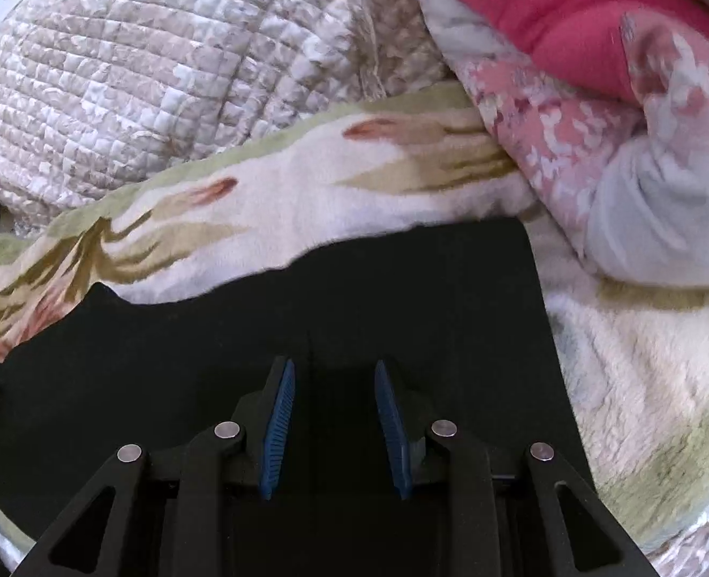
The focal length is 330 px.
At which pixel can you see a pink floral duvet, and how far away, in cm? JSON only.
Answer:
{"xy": [567, 124], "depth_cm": 17.2}

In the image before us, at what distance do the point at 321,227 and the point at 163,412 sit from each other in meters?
0.151

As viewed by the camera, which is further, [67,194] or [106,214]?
[67,194]

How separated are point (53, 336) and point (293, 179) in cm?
27.5

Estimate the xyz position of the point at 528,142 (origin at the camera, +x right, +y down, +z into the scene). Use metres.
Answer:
(0.130, -0.105, 0.201)

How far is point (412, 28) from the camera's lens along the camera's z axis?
0.316m

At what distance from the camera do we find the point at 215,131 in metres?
0.386

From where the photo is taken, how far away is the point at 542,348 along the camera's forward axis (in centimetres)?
12.1

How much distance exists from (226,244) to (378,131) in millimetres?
175

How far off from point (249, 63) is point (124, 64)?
200mm

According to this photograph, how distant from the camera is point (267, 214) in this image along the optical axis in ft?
0.871

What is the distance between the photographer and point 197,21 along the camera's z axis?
269 millimetres

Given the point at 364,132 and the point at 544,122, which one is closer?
the point at 544,122

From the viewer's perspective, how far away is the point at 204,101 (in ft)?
1.134

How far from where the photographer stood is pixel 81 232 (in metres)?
0.353

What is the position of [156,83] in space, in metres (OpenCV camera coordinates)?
(-0.261, -0.277, 0.320)

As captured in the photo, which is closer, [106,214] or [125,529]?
[125,529]

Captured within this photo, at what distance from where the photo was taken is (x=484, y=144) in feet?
0.870
